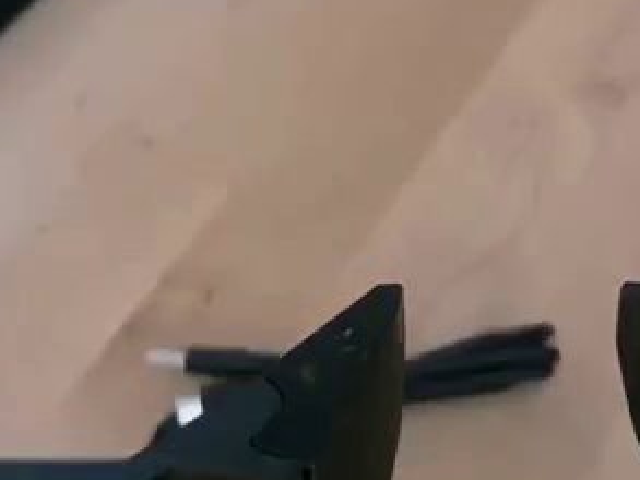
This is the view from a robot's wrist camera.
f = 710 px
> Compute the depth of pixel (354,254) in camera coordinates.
approx. 22.9 centimeters
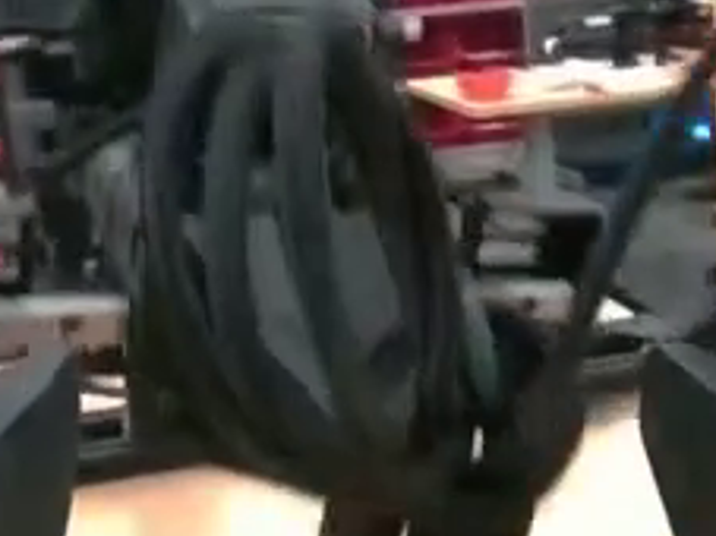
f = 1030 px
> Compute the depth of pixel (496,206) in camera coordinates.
approx. 30.7 centimeters
